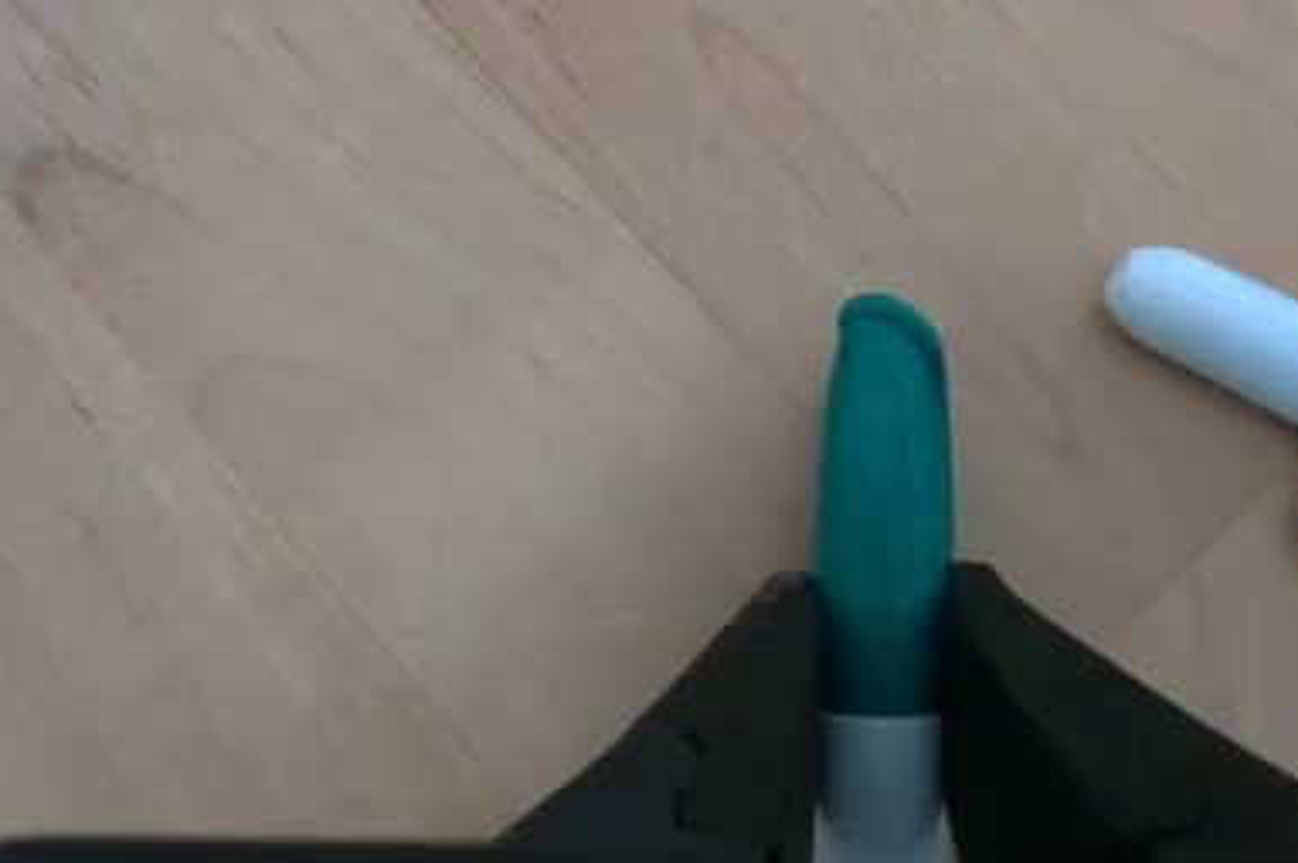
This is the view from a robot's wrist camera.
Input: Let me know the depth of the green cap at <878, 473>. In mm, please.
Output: Approximately 93 millimeters.
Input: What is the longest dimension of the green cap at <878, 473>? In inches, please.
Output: Approximately 1.4 inches.
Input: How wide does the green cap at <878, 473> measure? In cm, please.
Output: Approximately 1.2 centimeters.
